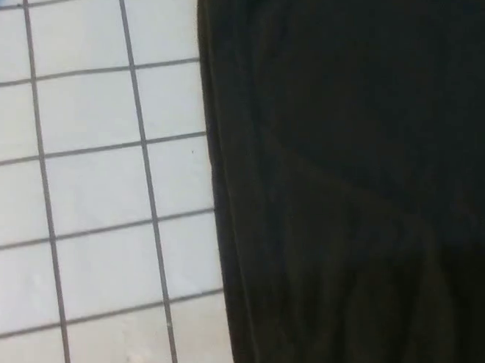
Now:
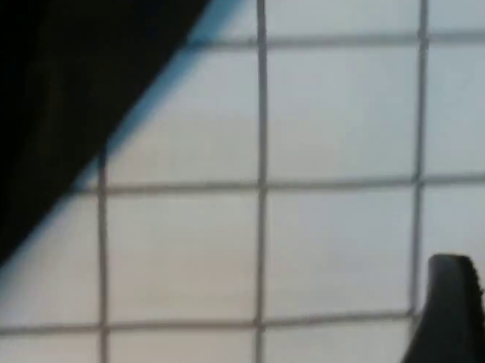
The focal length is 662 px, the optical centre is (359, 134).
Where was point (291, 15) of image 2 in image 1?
out of view
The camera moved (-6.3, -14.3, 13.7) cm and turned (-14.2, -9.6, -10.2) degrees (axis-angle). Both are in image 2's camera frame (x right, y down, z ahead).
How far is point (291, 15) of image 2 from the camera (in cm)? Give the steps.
Same point in image 1: out of view, so can't triangulate
Estimated depth ≈ 19.1 cm
